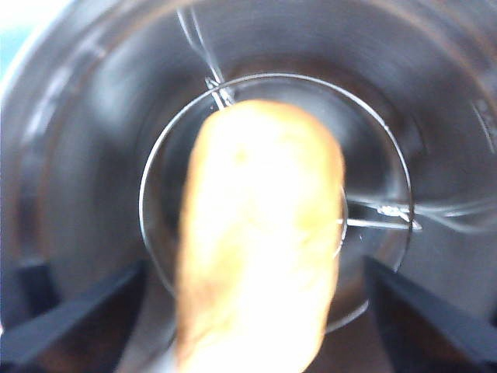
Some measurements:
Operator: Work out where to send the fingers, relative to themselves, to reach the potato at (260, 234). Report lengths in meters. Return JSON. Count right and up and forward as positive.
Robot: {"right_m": 0.001, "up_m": 0.025, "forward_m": -0.019}
